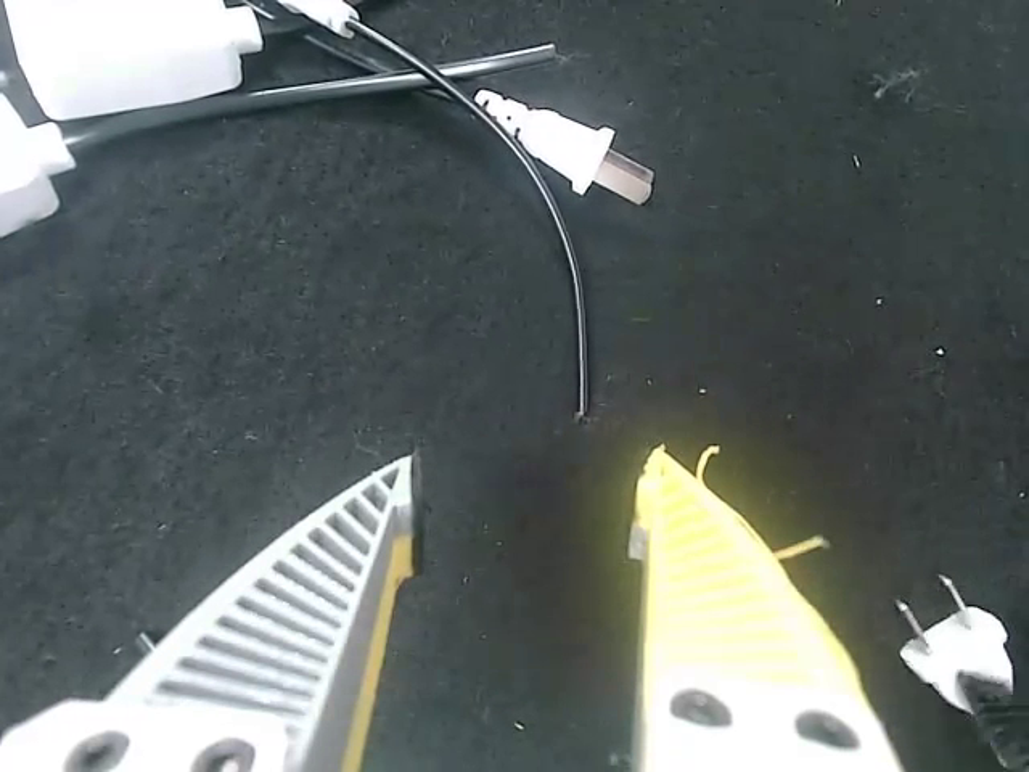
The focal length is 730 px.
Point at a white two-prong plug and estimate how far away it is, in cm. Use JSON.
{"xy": [967, 642], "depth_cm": 18.4}
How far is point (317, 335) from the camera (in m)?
0.186
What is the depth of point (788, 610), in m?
0.093
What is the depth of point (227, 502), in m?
0.174
